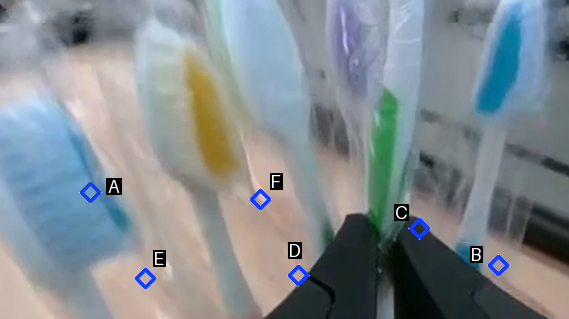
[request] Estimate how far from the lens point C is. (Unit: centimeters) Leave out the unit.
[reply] 9.4
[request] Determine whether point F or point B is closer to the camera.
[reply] point B
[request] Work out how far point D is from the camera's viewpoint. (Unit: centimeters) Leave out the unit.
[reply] 29.3
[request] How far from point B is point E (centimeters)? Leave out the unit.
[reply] 21.0
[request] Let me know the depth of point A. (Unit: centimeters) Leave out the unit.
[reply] 8.1
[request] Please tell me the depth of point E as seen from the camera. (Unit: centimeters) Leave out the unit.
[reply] 30.3
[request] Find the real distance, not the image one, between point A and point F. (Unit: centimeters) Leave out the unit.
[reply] 27.6
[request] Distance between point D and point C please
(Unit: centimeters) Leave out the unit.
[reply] 20.6
